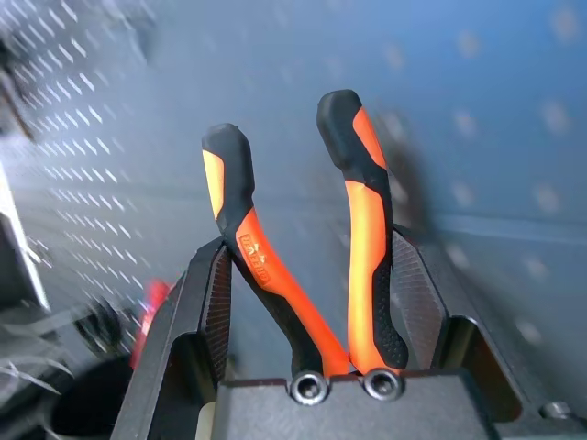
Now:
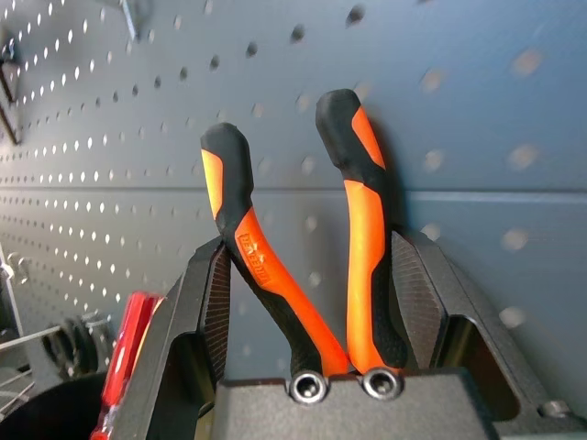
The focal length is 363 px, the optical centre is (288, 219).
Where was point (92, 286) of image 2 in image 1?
[115, 272]
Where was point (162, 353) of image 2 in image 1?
on the gripper
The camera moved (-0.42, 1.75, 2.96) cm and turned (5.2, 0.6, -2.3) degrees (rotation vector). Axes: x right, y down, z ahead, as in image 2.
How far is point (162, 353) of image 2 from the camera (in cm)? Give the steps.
In image 1: it moves with the camera, so can't triangulate
Estimated depth: about 8.5 cm
